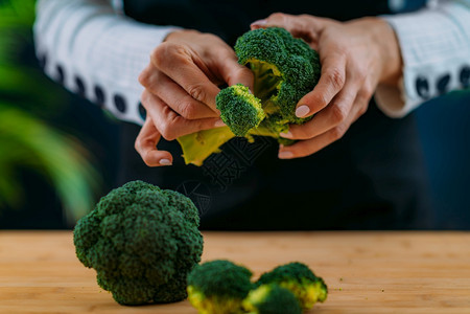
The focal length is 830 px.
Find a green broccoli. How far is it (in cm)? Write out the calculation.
Location: (271, 88)
Edge pixels: (197, 164), (304, 42)
Span in pixels = sqrt((304 - 197)^2 + (164 - 42)^2) = 162 px
True span ≈ 12.5 cm
Depth = focal length * true span / span in pixels = 830 * 12.5 / 162 = 64.0 cm
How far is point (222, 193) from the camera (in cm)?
87.8
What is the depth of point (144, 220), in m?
0.59
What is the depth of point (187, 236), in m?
0.60
